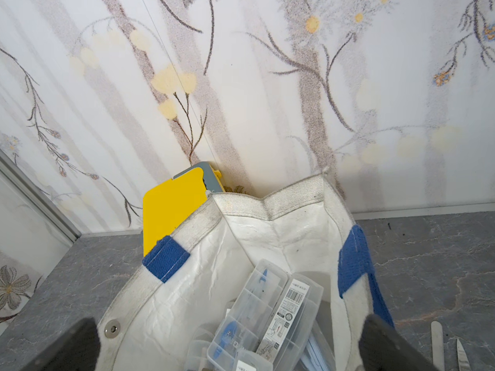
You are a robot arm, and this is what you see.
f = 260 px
Operator: How far do the arm's fingertips sit from the canvas bag near [295, 228]?
Robot: 8 inches.
